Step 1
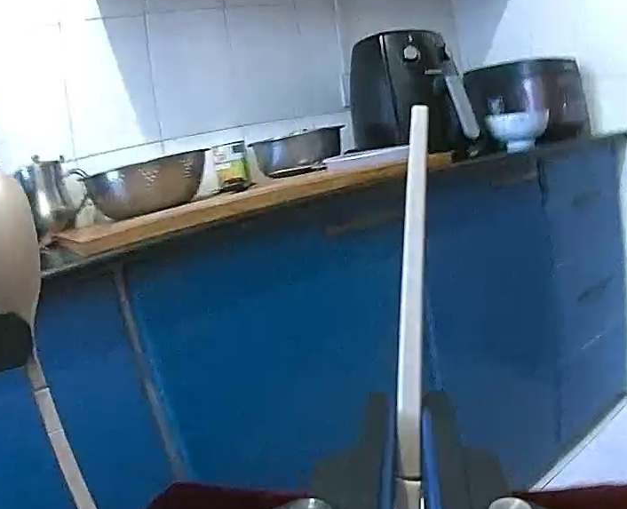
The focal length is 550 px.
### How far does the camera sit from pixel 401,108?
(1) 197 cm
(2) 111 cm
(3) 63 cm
(2)

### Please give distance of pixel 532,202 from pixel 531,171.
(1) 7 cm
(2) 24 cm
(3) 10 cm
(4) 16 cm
(1)

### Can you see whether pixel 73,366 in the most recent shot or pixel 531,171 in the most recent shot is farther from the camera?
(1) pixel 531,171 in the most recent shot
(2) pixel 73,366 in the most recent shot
(1)

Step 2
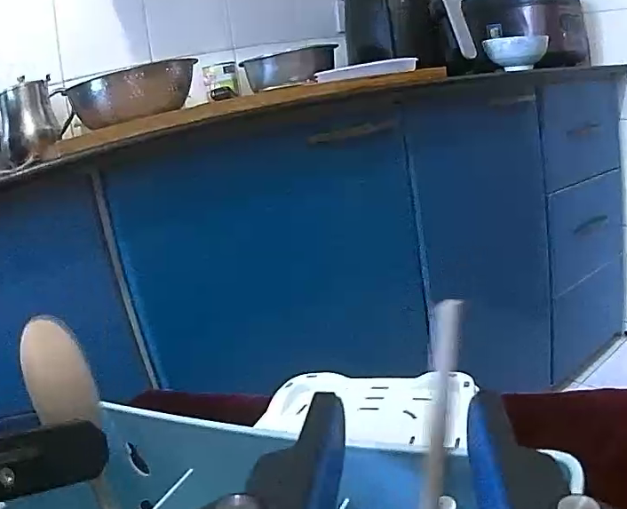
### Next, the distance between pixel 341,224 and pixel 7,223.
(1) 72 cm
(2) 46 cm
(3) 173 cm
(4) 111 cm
(2)

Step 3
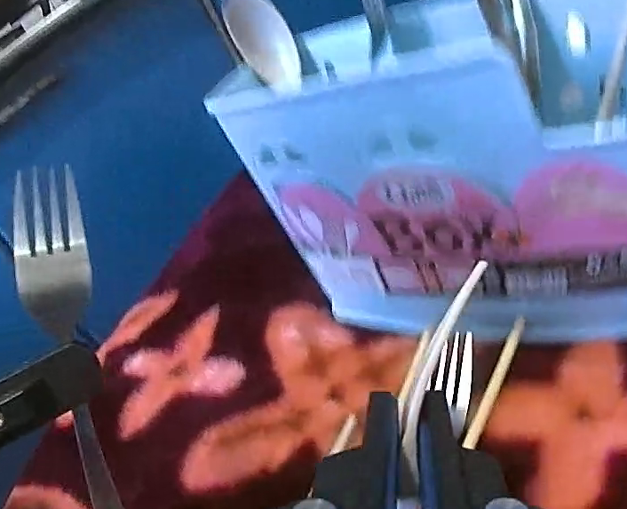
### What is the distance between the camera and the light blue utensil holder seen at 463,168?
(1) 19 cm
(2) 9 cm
(1)

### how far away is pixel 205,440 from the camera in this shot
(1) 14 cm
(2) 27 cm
(2)

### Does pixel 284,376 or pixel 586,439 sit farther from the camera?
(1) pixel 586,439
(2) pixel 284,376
(2)

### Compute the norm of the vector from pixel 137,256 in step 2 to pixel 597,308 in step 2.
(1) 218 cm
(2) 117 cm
(2)

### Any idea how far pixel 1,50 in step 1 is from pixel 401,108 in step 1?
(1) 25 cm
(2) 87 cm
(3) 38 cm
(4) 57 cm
(2)

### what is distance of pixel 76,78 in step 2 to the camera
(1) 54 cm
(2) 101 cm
(2)

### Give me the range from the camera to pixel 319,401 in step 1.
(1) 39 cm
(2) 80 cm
(2)

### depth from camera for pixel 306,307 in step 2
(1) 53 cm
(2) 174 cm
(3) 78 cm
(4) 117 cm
(3)

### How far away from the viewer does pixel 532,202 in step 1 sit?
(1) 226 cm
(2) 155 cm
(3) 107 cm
(3)

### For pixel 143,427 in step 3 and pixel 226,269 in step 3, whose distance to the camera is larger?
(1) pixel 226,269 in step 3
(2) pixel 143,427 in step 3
(1)

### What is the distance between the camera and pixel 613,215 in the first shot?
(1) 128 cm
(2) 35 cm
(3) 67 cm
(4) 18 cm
(1)

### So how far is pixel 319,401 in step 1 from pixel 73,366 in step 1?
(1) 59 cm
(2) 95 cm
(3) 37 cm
(3)

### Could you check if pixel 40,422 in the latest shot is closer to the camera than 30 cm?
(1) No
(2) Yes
(2)

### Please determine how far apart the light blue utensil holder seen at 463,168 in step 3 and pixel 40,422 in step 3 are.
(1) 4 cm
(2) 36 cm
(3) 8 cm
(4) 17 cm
(4)

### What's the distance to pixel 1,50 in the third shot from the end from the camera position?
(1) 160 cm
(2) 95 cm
(2)

